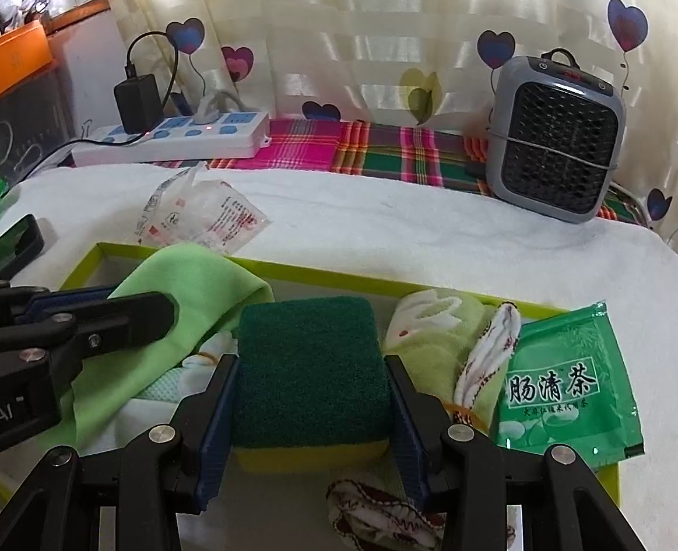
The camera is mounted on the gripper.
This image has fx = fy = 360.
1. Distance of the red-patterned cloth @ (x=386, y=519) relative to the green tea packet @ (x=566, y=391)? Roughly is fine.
99 millimeters
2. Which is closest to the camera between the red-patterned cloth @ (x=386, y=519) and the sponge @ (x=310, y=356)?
the red-patterned cloth
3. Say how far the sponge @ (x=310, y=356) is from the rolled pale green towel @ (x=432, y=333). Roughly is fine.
53 millimeters
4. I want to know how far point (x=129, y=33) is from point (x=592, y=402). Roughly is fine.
548 millimeters
